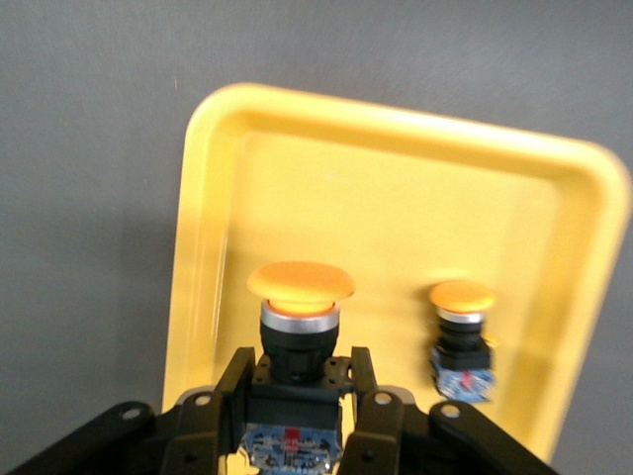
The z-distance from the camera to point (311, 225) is 26.4cm.
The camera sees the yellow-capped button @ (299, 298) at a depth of 12.9cm.
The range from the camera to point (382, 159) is 25.4cm.
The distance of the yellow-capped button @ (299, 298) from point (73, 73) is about 24.0cm.
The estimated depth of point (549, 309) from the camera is 25.7cm.
